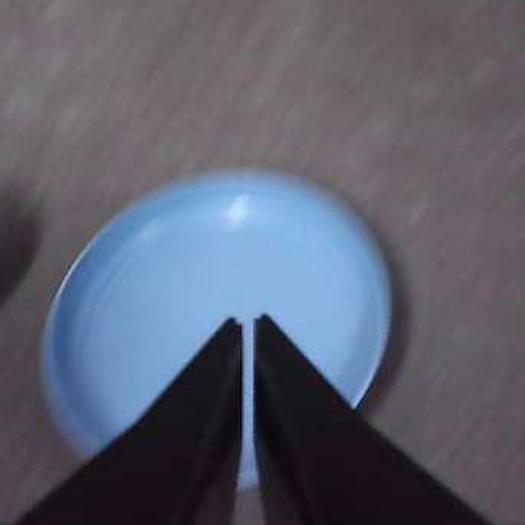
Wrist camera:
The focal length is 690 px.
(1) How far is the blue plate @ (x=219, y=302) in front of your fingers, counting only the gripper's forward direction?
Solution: 261 mm
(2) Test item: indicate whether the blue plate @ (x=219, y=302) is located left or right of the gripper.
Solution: left
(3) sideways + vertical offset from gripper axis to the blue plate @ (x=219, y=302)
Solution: left by 16 mm / down by 154 mm
